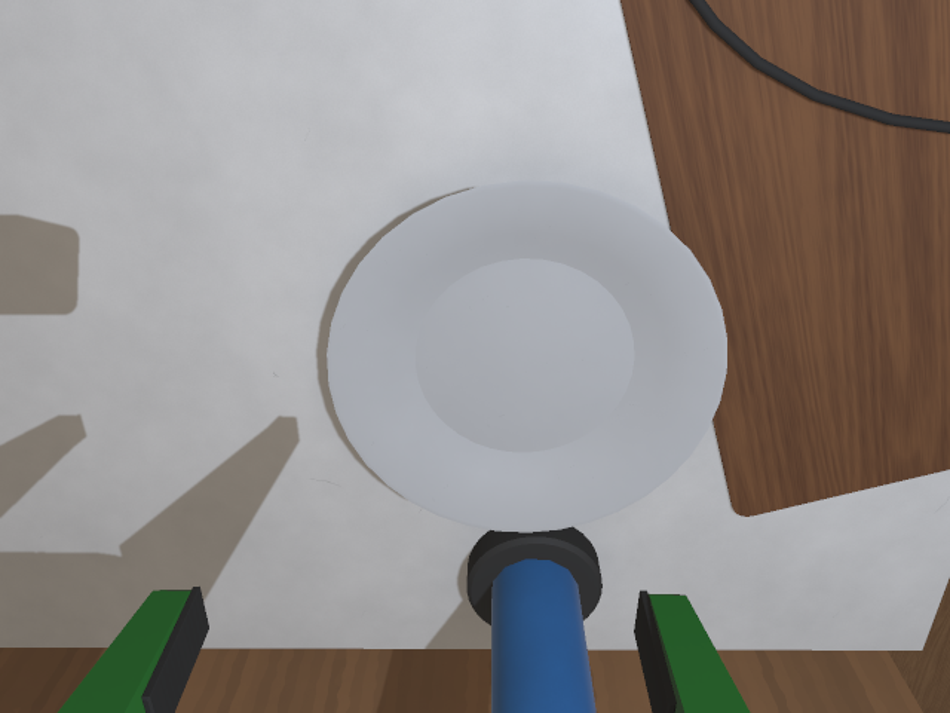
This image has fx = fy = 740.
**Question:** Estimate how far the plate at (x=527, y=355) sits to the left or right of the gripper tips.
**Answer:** Right: 4 cm

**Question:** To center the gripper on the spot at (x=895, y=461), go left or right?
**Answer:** Right

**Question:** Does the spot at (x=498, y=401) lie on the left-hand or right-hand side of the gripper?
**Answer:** Right

